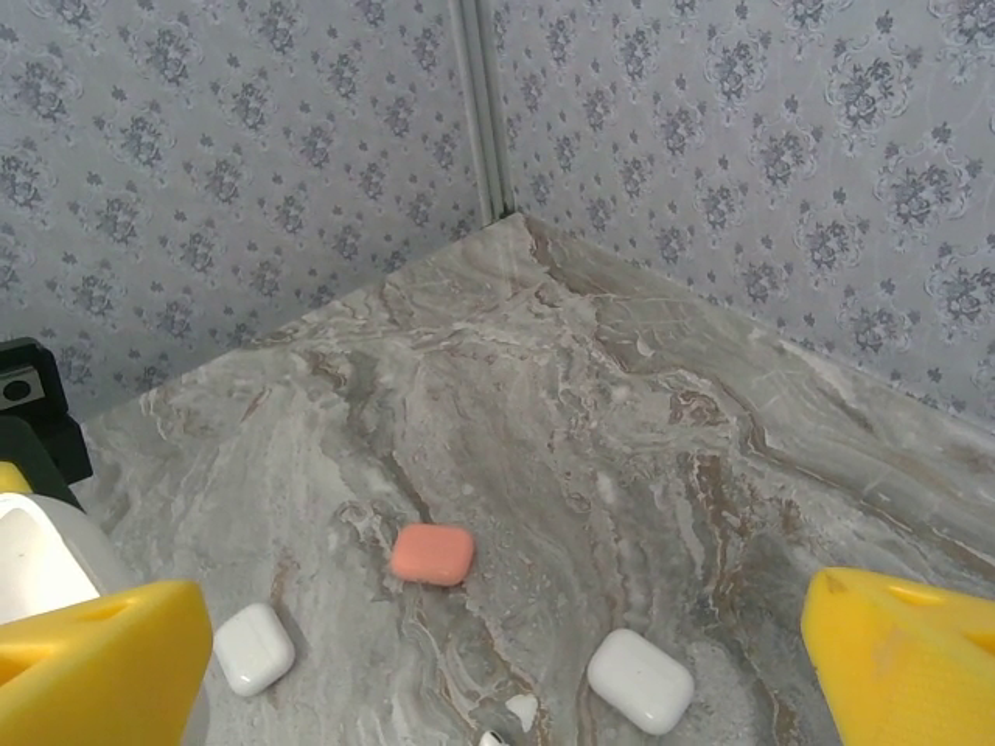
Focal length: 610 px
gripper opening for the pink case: 4.2 centimetres.
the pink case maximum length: 6.1 centimetres.
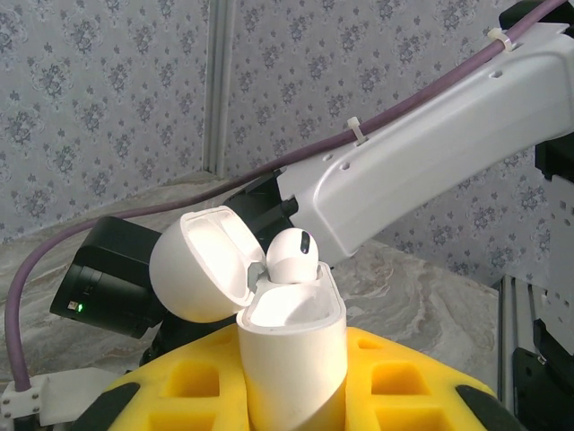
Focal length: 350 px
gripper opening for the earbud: 1.4 centimetres.
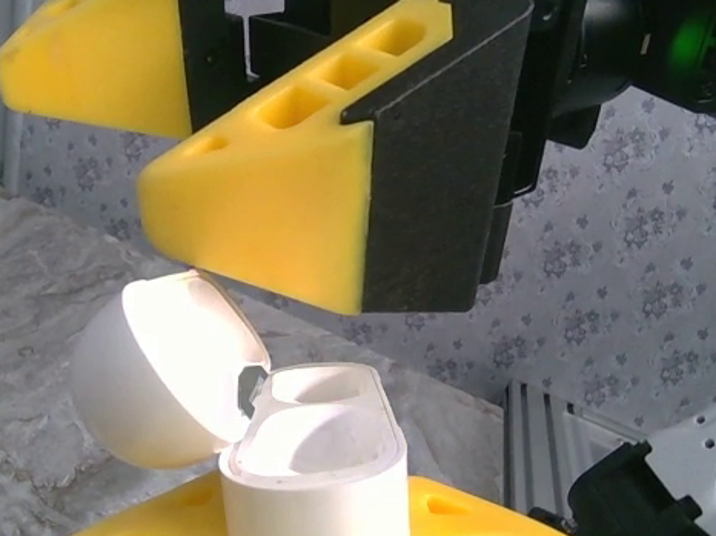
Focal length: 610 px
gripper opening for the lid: 2.0 centimetres.
